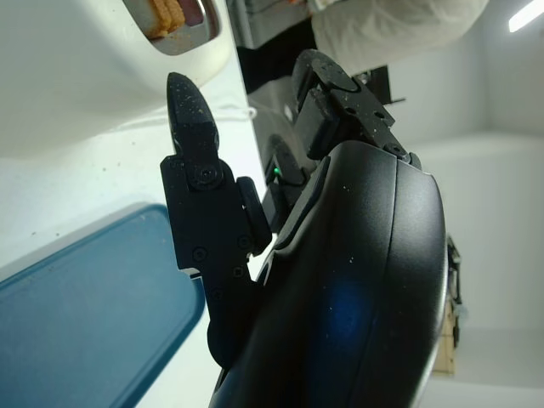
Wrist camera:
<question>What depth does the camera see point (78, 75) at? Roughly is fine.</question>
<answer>The camera is 0.11 meters from point (78, 75).</answer>
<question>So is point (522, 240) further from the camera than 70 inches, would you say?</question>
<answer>Yes.</answer>
